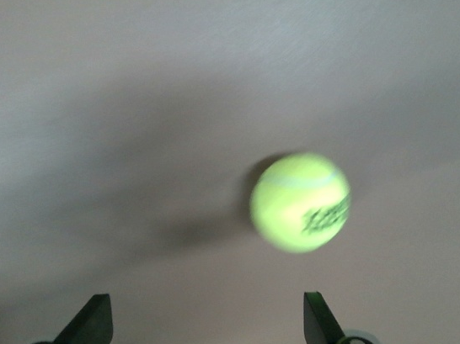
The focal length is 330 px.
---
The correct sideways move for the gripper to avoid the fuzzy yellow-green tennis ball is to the left.
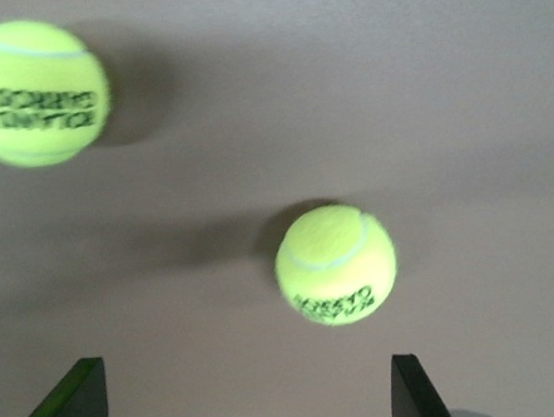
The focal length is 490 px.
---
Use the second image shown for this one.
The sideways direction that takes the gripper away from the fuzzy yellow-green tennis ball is right.
